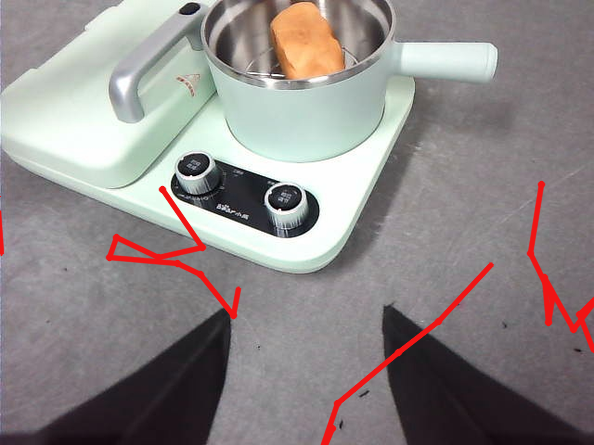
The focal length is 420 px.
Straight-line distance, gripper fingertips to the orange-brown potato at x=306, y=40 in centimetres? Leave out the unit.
26.9

